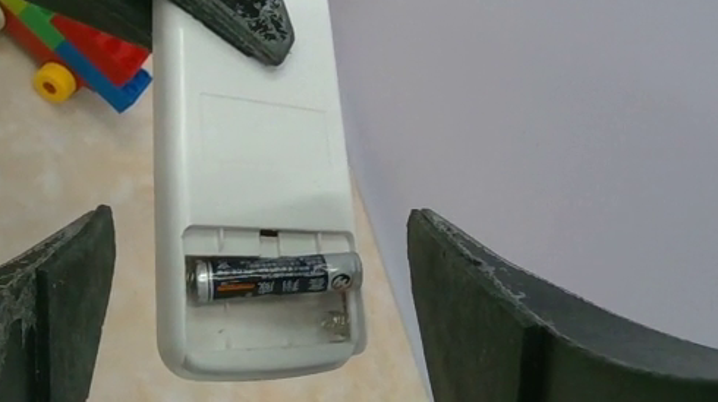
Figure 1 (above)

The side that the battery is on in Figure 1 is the left.
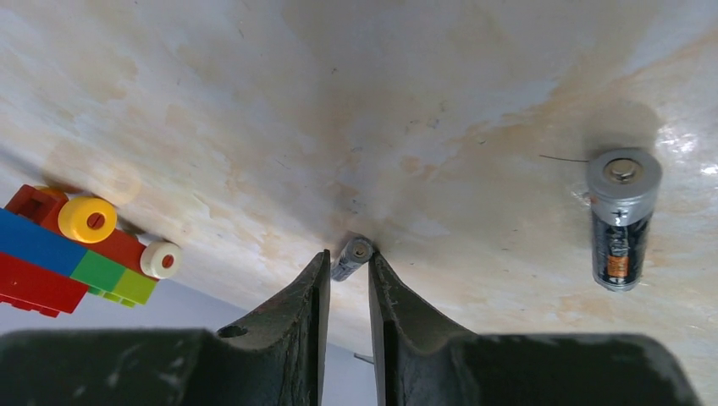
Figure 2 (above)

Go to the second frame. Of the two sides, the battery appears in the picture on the right.
